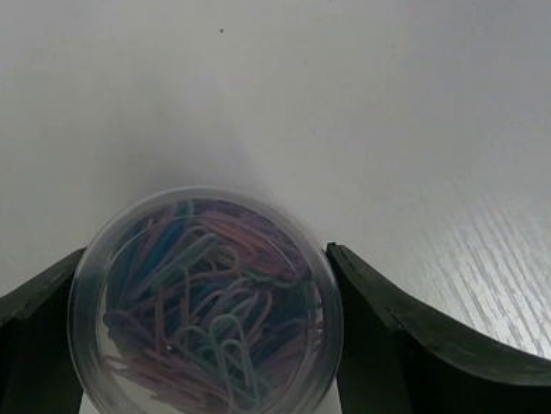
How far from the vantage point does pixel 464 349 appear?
0.08m

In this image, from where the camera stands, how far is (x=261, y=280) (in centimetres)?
12.0

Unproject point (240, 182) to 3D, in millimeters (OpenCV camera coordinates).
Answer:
(-11, -7, 166)

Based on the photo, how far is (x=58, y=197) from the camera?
0.552 feet

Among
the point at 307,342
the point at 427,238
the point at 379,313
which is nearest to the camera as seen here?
the point at 379,313

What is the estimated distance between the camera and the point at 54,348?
0.355 ft

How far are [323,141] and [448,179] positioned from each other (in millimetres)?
37

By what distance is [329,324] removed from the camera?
122 mm

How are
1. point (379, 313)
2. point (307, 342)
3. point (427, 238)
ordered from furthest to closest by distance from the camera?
point (427, 238)
point (307, 342)
point (379, 313)

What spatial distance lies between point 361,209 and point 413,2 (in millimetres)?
64

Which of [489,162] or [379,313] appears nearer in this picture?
[379,313]

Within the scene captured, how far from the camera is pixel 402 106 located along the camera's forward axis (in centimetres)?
16.6

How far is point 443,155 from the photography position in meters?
0.16

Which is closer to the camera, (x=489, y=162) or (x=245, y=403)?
(x=245, y=403)

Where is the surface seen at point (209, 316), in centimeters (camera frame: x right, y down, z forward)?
(-1.4, 2.3, 11.8)

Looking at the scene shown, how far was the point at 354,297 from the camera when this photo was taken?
0.12 m

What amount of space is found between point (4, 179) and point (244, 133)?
0.08 m

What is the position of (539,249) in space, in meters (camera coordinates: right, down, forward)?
(0.074, 0.012, 0.162)

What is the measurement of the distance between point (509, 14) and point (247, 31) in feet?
0.25

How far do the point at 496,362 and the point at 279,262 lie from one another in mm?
54

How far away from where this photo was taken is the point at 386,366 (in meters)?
0.09

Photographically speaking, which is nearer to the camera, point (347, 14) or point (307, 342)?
point (307, 342)

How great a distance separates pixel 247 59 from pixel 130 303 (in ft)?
0.28
